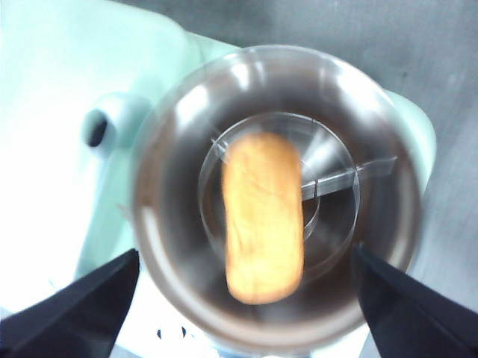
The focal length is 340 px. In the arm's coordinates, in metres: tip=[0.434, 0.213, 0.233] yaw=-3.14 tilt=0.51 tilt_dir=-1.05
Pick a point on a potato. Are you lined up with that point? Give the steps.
Potato: at (261, 168)
Spot straight below the gripper: (275, 240)
Gap right in the picture ≈ -0.008 m
Gap up in the picture ≈ 0.039 m
Picture right, in the arm's axes = (cos(yaw), sin(yaw)) = (cos(-3.14), sin(-3.14)) = (-1.000, -0.002)
Picture up, in the arm's axes = (-sin(yaw), cos(yaw)) = (0.002, -1.000)
Move = gap right · picture right + gap up · picture up = -0.008 · (-1.000, -0.002) + 0.039 · (0.002, -1.000) = (0.008, -0.039) m
Target = tip + move = (0.434, 0.213) + (0.008, -0.039) = (0.442, 0.174) m
Distance to move = √(0.008² + (-0.039)²) = 0.040 m
Lined up (within 0.02 m)? 0.040 ≥ 0.02, so no
